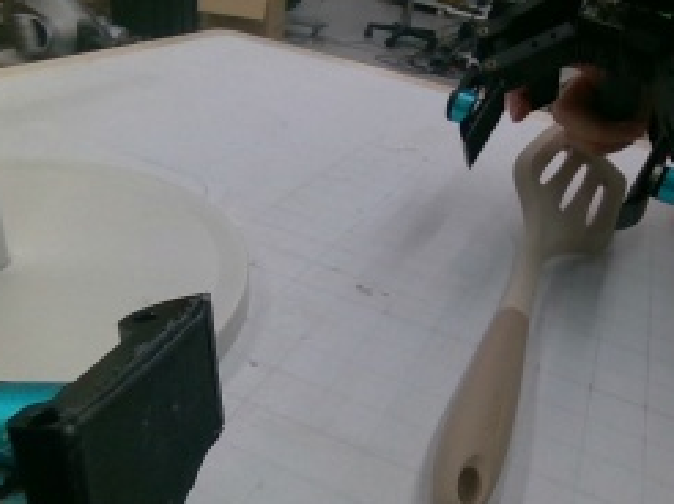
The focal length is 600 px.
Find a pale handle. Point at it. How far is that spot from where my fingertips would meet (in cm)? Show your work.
Where the fingertips would meet: at (459, 335), depth ≈ 11.4 cm
Pale handle: at (483, 406), depth ≈ 20.6 cm
Forward = object depth - fingertip depth = 20.6 - 11.4 = 9.2 cm
Right of the fingertips ≈ 1.6 cm
Down from the fingertips ≈ 3.1 cm
Total distance = √(forward² + right² + down²) = √(9.2² + 1.6² + 3.1²) = 9.8 cm
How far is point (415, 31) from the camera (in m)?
3.725
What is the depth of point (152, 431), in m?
0.074
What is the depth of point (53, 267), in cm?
24.0
